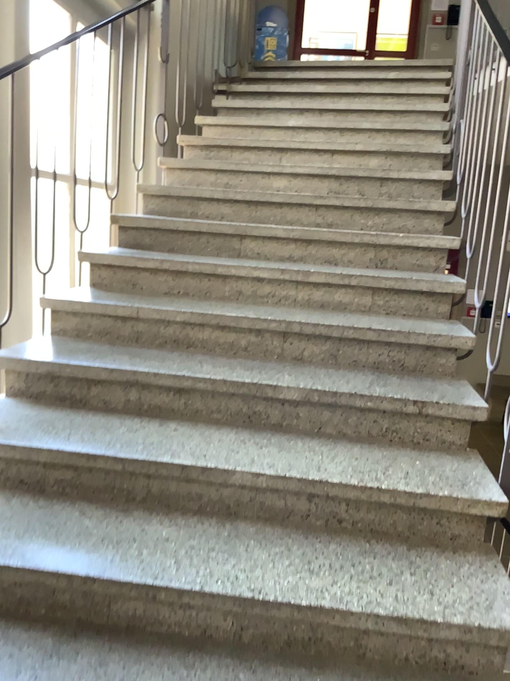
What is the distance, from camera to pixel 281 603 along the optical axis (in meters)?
1.31

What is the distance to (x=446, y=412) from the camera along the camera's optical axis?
175 centimetres

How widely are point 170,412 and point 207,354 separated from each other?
324 mm

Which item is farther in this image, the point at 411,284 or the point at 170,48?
the point at 170,48

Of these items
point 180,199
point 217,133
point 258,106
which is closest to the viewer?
point 180,199

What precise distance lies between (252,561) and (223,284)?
1256 mm

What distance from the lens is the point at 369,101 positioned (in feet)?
12.7

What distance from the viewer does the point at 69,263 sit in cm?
321

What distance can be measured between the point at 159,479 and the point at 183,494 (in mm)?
82

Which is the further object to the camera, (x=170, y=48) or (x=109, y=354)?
(x=170, y=48)

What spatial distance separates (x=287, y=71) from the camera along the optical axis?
439 cm

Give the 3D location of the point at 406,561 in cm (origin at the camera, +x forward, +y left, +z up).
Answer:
(143, -38, -57)

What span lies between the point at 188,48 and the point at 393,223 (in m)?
2.12

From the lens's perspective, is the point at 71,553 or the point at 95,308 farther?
the point at 95,308

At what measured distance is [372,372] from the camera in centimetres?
200

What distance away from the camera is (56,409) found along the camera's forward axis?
1.90 meters

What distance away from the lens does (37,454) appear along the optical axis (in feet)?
5.43

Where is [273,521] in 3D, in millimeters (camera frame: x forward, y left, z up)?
(1576, -54, -521)

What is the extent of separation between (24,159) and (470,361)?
1824 mm

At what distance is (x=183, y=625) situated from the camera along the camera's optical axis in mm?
1341

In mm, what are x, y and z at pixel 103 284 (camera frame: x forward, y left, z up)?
(2465, 651, 209)

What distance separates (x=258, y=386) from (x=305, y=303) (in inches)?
23.6

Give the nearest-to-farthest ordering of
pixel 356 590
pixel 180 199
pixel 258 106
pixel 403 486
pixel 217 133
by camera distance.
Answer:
pixel 356 590 → pixel 403 486 → pixel 180 199 → pixel 217 133 → pixel 258 106
